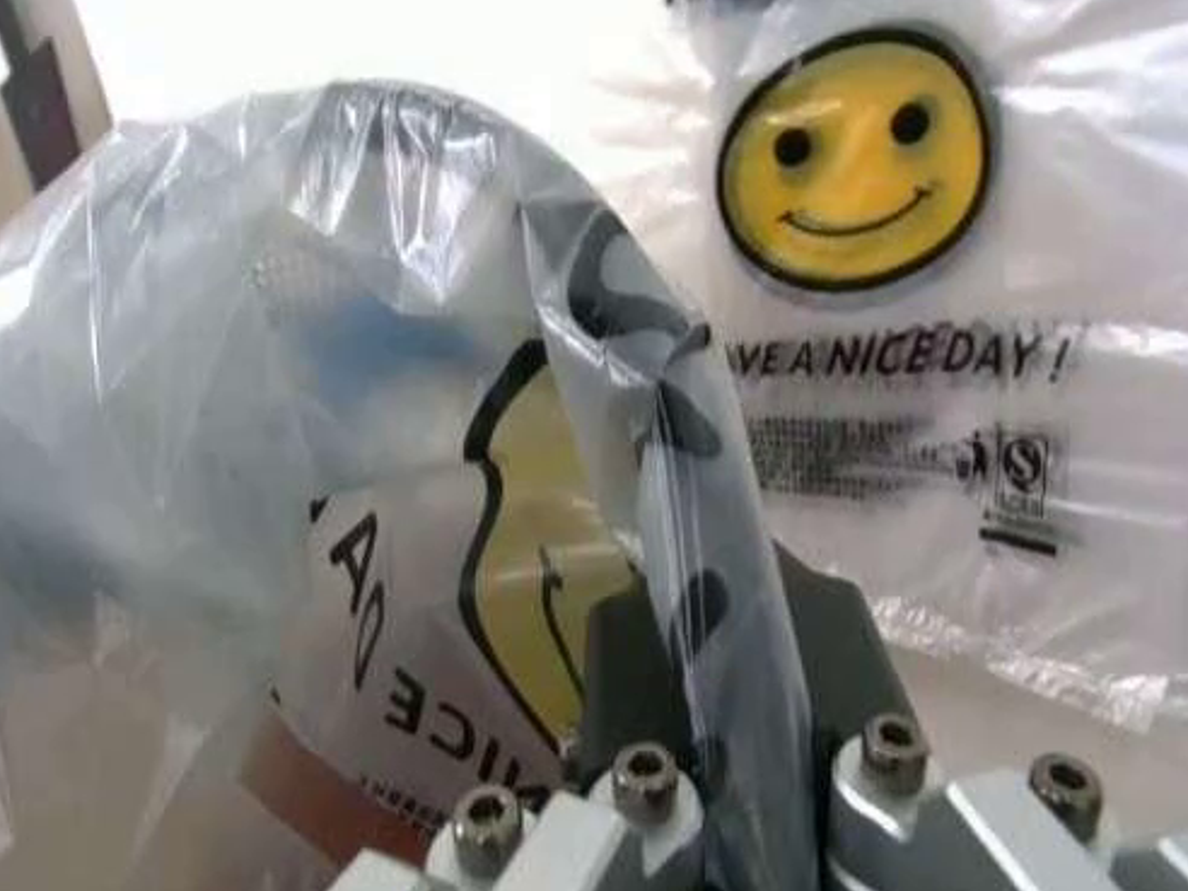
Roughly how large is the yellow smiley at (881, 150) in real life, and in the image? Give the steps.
Actual size ≈ 13.5 cm
Edges: (727, 227), (982, 100)
Size in pixels = √((982 − 727)² + (227 − 100)²) = 285 px
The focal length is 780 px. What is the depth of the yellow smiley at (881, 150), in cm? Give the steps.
Distance = focal length × actual size / size in pixels = 780 × 13.5 / 285 = 36.9 cm
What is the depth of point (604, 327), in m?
0.106
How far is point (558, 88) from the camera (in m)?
0.527
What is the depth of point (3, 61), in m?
0.602
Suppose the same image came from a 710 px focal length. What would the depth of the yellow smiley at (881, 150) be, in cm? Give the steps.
Distance = focal length × actual size / size in pixels = 710 × 13.5 / 285 = 33.6 cm
